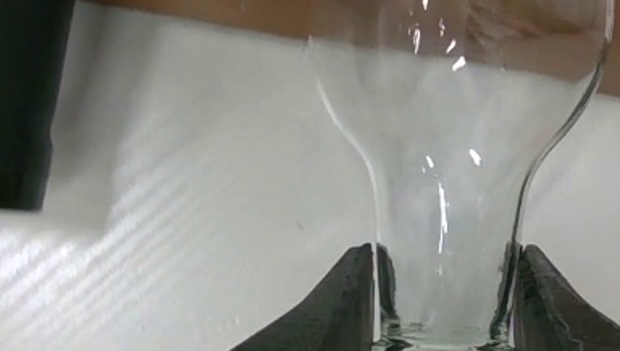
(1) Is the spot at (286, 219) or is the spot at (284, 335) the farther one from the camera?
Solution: the spot at (286, 219)
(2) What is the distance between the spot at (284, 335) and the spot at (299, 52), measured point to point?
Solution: ~11.8 cm
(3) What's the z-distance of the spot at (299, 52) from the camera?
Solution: ~20.1 cm
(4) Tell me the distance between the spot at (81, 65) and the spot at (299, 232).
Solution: ~7.1 cm
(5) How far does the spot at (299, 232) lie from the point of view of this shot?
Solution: ~19.3 cm
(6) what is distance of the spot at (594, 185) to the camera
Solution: ~20.0 cm
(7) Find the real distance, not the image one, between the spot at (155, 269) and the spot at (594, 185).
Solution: ~12.6 cm
